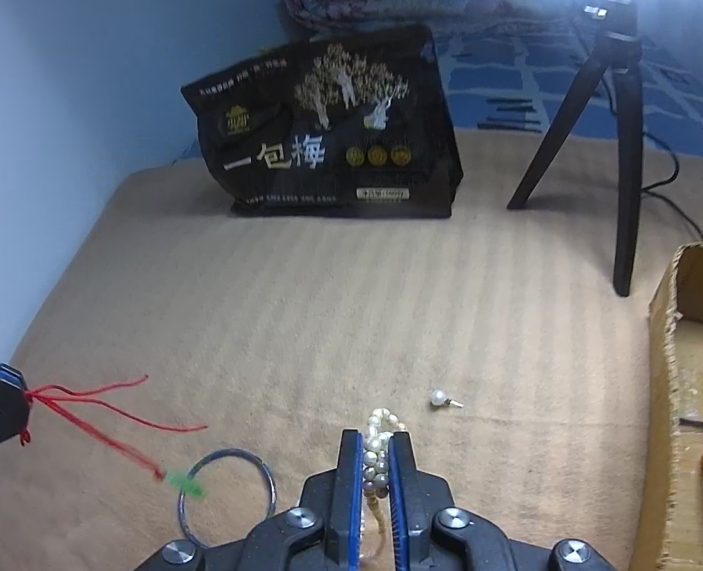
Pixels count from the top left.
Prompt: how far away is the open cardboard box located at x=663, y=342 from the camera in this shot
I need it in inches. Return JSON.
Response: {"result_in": 5.8}

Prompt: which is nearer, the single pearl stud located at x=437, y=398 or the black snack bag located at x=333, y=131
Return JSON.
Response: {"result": "single pearl stud"}

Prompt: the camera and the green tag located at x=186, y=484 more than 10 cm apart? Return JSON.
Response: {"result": true}

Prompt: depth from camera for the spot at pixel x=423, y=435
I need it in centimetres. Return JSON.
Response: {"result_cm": 20.6}

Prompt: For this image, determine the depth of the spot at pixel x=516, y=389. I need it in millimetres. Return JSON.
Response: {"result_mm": 209}

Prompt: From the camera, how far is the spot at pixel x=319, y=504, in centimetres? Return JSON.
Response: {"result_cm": 8.1}

